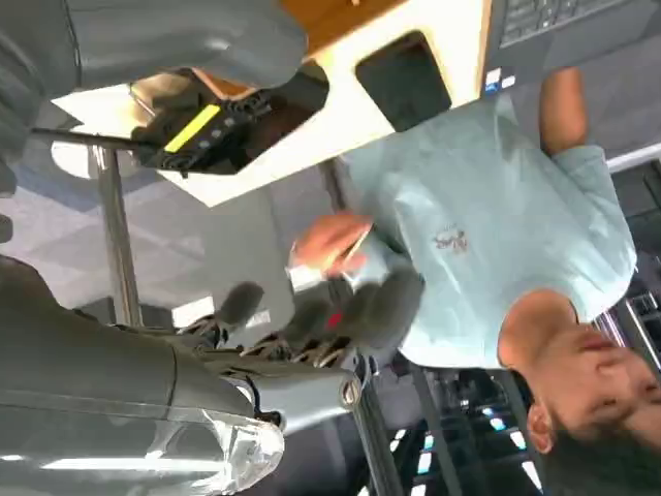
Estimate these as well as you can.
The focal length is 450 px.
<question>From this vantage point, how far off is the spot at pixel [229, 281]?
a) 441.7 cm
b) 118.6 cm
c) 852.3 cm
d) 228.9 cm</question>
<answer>b) 118.6 cm</answer>
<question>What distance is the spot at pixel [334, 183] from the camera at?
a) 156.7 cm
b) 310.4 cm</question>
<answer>a) 156.7 cm</answer>
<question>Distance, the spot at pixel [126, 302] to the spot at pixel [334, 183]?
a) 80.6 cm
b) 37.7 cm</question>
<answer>a) 80.6 cm</answer>
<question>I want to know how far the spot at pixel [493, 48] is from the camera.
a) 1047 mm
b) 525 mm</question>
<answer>b) 525 mm</answer>
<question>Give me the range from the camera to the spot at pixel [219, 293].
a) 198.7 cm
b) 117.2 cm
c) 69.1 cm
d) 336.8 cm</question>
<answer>b) 117.2 cm</answer>
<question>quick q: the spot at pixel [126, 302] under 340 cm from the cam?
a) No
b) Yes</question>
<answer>b) Yes</answer>
